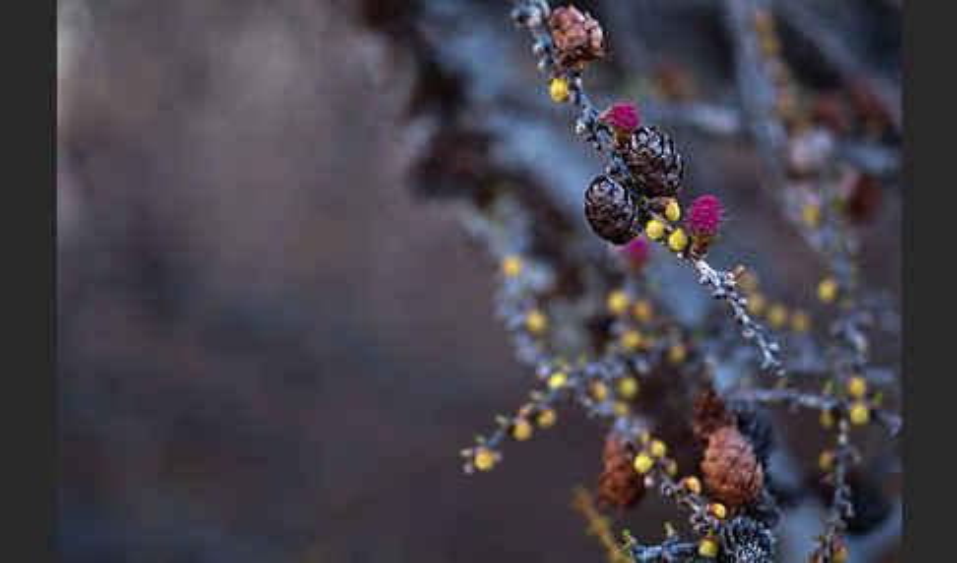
Which one's further back, point x=560, y=384 or point x=613, y=123? Point x=560, y=384
Would the brown pine cone at x=731, y=469 be more than 500 mm from the camera in this shot? (Y/N) N
Please tell me the depth of point x=621, y=184 as seen from the camera. I need it in mm. Roughly is fine. Roughly 268 mm
